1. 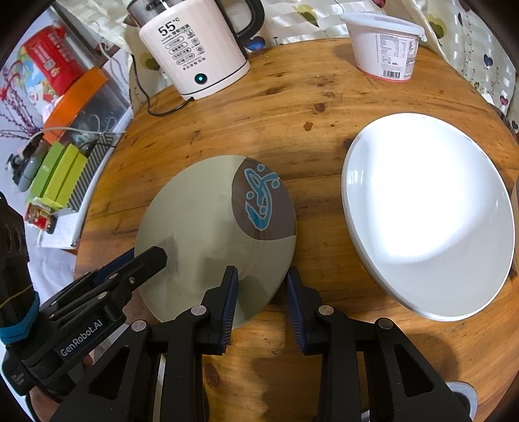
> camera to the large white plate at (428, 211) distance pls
Around 9.1cm.
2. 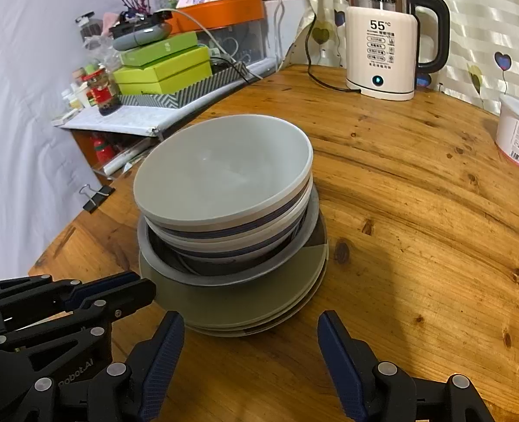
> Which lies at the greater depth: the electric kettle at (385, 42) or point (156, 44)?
Point (156, 44).
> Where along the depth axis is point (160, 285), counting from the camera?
Around 17.8cm.
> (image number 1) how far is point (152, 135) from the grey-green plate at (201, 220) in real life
Around 23.8cm.
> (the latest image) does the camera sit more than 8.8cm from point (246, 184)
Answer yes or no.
Yes.
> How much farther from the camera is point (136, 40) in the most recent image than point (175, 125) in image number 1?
20.5cm.
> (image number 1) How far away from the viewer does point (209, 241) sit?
Around 15.7cm.
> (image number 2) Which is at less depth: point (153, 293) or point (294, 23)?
Point (153, 293).
